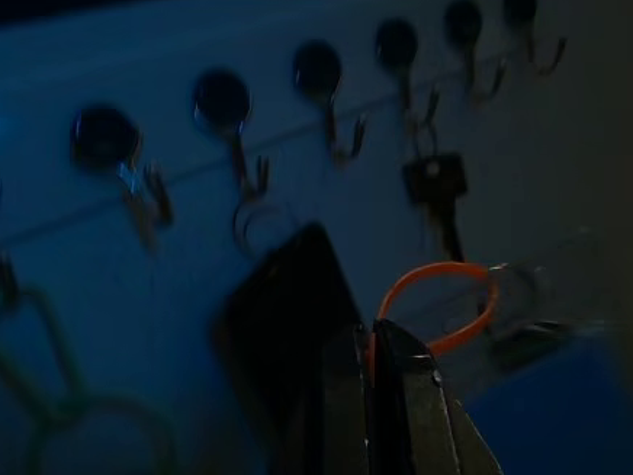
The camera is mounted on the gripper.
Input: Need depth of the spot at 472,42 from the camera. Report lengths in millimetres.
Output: 239
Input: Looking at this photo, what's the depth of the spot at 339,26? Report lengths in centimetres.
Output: 20.2
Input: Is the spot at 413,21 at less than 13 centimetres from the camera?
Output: nope
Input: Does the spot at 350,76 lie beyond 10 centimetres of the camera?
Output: yep
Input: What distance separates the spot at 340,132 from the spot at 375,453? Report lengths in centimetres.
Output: 13.9
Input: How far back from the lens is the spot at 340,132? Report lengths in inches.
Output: 8.0
